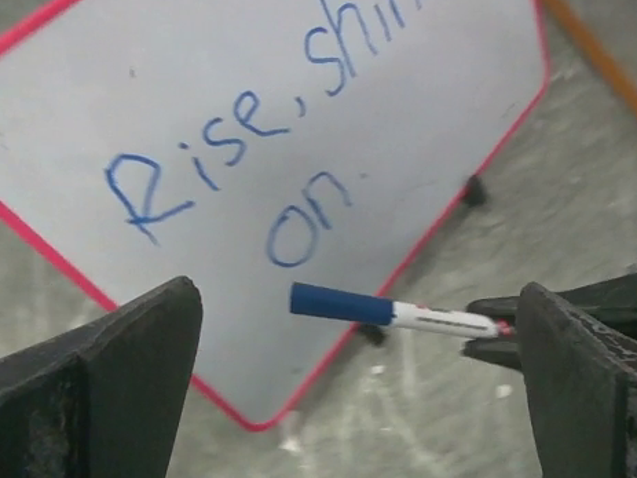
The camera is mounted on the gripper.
**Question:** Is the pointing axis of your fingers within 1.2in of the blue marker cap at (x=324, y=302)? (yes/no)
**Answer:** No

**Question:** Where does the board at (x=234, y=119) sit, left or right, with respect to the gripper? Reply in plain English.
**Answer:** The side of the gripper that the board at (x=234, y=119) is on is the left.

**Question:** In the direction the gripper is pointing, how far off is the blue marker cap at (x=324, y=302) (inches)? Reply in plain English.
**Answer:** The along-axis distance from the fingertips to the blue marker cap at (x=324, y=302) works out to 1.5in.

